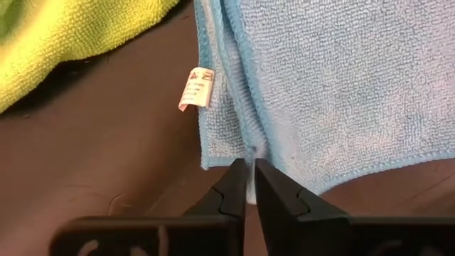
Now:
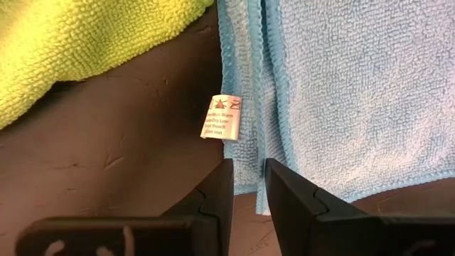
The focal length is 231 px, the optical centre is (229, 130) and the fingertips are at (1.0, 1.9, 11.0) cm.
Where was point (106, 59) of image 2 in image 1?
[104, 41]
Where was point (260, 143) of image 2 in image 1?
[235, 116]
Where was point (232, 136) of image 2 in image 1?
[202, 102]
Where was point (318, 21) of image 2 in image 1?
[277, 0]
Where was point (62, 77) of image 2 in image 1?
[67, 51]
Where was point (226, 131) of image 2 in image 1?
[196, 98]
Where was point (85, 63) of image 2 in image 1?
[86, 41]
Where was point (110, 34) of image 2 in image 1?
[106, 20]
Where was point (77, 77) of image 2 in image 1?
[80, 54]
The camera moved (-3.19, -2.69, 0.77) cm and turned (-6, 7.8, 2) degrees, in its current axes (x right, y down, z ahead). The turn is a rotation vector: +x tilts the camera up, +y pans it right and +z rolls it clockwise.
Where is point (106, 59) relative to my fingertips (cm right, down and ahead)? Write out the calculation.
Same point in image 1: (104, 41)
Lens distortion: small
Corrected for the turn = (104, 41) rotated by (6, -7.8, -2) degrees = (48, 8)
Disparity in x = 48 - 106 = -58 px
Pixels from centre = 48 - 229 = -181 px
Depth = (focal length * move right - pixels from centre * move ahead) / disparity = (231 * (-3.19) - (-181) * 0.77) / (-58) = (-736.89 - (-139.37)) / (-58) = -597.52 / (-58) = 10.3 cm
Right of the camera = (x - centre x) * depth / focal length = (106 - 229) * 10.3 / 231 = -5.5 cm
Down from the camera = (y - centre y) * depth / focal length = (59 - 130) * 10.3 / 231 = -3.2 cm
From the fingertips = (right, down, depth) - fingertips = (-5.5, -3.2, 10.3) - (1.0, 1.9, 11.0) = (-6.5, -5.1, -0.7) cm
Would the fingertips close on that exact spot? no
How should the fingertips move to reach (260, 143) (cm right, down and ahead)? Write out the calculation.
Same point in image 1: (235, 116)
Lens distortion: small
Corrected for the turn = (235, 116) rotated by (6, -7.8, -2) degrees = (202, 92)
Disparity in x = 202 - 260 = -58 px
Pixels from centre = 202 - 229 = -27 px
Depth = (focal length * move right - pixels from centre * move ahead) / disparity = (231 * (-3.19) - (-27) * 0.77) / (-58) = (-736.89 - (-20.79)) / (-58) = -716.1 / (-58) = 12.3 cm
Right of the camera = (x - centre x) * depth / focal length = (260 - 229) * 12.3 / 231 = 1.7 cm
Down from the camera = (y - centre y) * depth / focal length = (143 - 130) * 12.3 / 231 = 0.7 cm
From the fingertips = (right, down, depth) - fingertips = (1.7, 0.7, 12.3) - (1.0, 1.9, 11.0) = (0.7, -1.2, 1.3) cm
Would the fingertips close on that exact spot? no
